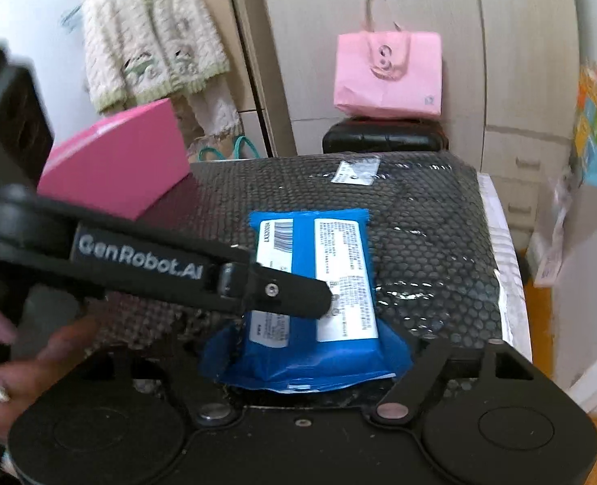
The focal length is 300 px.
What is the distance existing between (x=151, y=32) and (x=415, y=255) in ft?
3.732

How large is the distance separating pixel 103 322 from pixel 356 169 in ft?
0.871

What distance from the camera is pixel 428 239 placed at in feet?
0.658

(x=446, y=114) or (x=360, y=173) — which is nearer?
(x=360, y=173)

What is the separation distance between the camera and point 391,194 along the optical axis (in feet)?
0.826

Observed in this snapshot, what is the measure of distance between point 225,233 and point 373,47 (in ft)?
2.573

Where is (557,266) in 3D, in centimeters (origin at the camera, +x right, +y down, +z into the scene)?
(90.7, 7.0, 76.7)

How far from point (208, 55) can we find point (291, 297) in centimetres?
117.9

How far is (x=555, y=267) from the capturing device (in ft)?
2.541

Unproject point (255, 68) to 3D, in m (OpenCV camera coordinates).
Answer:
(-0.177, -0.718, 1.089)

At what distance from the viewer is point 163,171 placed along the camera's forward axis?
347 millimetres

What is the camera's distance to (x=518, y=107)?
27.28 inches

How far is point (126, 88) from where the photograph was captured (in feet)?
2.646

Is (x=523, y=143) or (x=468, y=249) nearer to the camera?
(x=468, y=249)

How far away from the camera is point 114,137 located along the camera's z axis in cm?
26.8

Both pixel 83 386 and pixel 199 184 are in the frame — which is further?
pixel 199 184

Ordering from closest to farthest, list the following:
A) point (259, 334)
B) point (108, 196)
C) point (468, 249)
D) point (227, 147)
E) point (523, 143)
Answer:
1. point (259, 334)
2. point (468, 249)
3. point (108, 196)
4. point (523, 143)
5. point (227, 147)

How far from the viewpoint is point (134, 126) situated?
0.952 ft

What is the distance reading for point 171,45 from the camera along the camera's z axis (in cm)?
87.2

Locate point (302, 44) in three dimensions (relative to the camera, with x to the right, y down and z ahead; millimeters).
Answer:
(12, -670, 863)

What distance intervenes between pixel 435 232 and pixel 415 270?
0.043 meters

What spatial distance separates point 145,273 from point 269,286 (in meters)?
0.047

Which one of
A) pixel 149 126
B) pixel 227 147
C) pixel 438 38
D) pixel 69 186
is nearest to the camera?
pixel 69 186
